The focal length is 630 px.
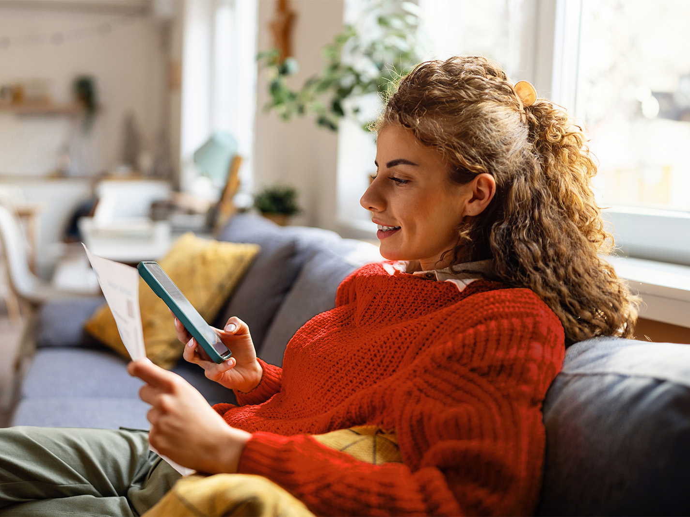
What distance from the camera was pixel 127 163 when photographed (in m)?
7.22

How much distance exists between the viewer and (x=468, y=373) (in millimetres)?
705

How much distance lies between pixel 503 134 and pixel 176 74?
5776 mm

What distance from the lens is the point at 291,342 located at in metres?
1.06

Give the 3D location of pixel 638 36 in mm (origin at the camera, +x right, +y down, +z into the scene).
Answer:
(686, -521, 1493)

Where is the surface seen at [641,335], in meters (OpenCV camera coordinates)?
(0.58, 0.15, 1.26)

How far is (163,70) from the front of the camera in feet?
23.7

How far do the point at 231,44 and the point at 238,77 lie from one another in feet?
1.46

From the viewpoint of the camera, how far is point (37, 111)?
22.5 ft

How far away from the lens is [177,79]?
6.07 metres

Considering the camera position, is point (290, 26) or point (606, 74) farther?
point (290, 26)

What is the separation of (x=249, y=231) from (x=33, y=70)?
587 centimetres

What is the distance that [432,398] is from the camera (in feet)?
2.33

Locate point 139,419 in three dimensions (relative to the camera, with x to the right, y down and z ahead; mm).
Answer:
(-507, 398, 1553)

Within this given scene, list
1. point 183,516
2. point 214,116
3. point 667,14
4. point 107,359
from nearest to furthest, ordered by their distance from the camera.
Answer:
point 183,516, point 667,14, point 107,359, point 214,116

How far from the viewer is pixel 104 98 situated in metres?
7.16

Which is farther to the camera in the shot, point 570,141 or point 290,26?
point 290,26

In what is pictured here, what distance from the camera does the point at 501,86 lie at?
3.00 ft

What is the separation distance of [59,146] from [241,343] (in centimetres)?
695

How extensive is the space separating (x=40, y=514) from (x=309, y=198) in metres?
2.15

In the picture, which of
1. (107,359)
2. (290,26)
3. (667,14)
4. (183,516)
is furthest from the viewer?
(290,26)

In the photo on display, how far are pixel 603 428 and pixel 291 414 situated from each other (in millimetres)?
461

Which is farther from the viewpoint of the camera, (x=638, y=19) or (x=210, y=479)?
(x=638, y=19)
